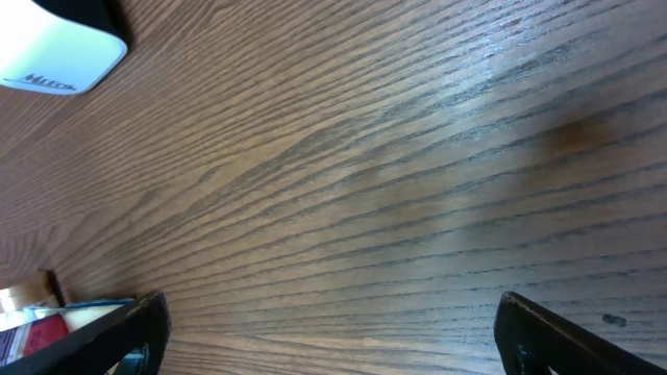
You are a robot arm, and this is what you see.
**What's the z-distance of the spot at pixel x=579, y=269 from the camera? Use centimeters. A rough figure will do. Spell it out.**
thirteen centimetres

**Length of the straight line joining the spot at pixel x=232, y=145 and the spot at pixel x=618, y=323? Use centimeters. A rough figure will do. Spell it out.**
twenty centimetres

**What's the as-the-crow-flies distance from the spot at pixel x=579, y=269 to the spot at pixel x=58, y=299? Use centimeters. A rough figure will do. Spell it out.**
fifty centimetres

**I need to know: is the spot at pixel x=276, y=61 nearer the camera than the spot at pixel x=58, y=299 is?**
yes

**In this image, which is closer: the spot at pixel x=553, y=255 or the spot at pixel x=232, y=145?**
the spot at pixel x=553, y=255

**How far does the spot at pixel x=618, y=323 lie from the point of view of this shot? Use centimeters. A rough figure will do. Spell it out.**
thirteen centimetres

